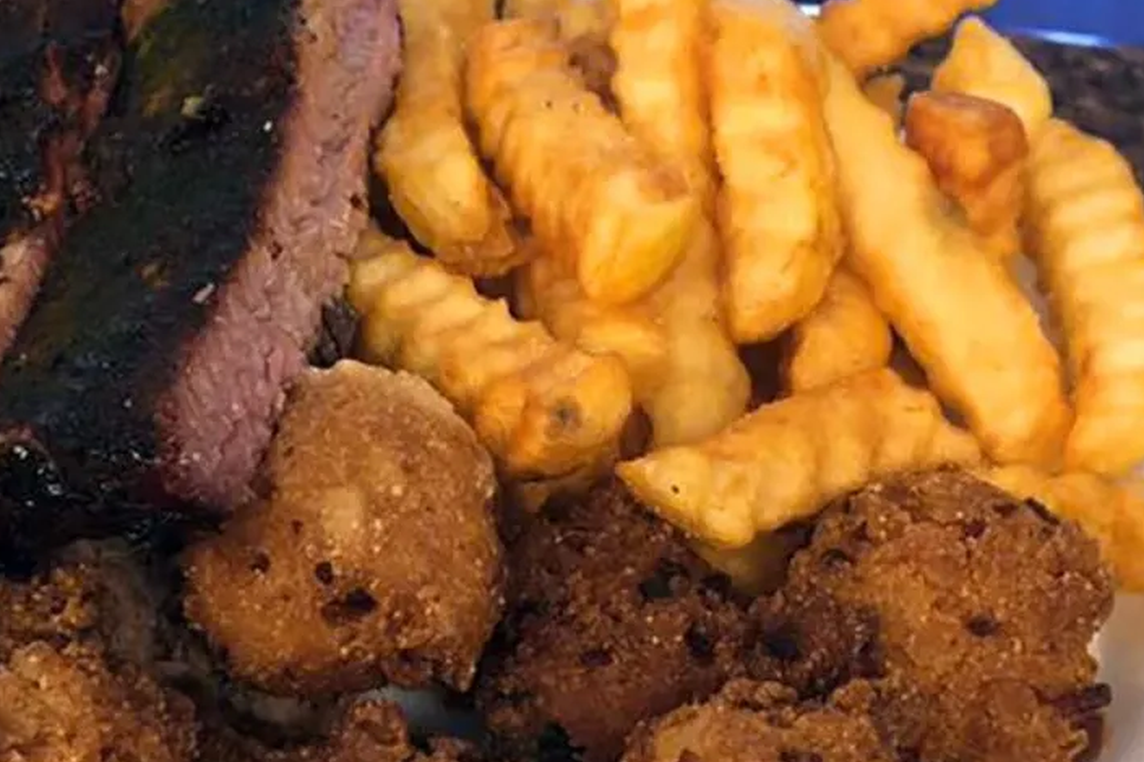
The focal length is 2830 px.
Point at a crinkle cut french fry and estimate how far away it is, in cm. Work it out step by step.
Location: (943, 286)
Opposite edges: (830, 57), (1049, 462)
Size in pixels = √((1049 - 830)² + (462 - 57)²) = 460 px
Actual size ≈ 6.6 cm
Distance = focal length × actual size / size in pixels = 2830 × 6.6 / 460 = 40.6 cm
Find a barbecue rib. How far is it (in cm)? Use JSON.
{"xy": [200, 227], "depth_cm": 39.0}
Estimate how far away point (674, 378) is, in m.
0.407
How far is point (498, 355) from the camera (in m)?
0.398
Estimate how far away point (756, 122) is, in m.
0.404
